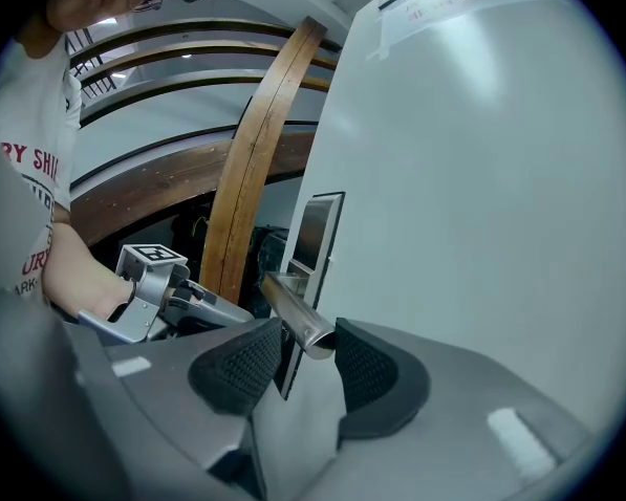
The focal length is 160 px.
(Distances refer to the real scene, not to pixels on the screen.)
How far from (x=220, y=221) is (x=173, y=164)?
0.33 meters

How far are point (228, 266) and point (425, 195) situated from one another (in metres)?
0.59

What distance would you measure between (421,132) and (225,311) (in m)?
0.29

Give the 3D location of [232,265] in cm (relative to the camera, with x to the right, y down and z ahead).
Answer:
(-29.3, 5.7, 53.9)

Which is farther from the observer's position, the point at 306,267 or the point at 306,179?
the point at 306,179

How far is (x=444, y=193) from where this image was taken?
91mm

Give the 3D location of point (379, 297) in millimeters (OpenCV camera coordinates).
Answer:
(55, 40, 126)

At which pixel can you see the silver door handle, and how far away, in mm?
[293, 304], 131 mm

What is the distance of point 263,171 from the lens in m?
0.53

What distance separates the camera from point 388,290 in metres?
0.12

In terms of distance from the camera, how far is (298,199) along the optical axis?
285mm

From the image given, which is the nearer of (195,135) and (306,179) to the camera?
(306,179)

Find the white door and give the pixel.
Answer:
(483, 186)

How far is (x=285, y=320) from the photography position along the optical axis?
0.12 m

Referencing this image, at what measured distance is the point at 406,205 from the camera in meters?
0.12

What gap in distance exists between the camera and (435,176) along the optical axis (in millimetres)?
96

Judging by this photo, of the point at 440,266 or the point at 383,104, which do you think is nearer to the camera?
the point at 440,266

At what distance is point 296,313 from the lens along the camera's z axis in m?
0.12

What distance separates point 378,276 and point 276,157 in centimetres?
75.4
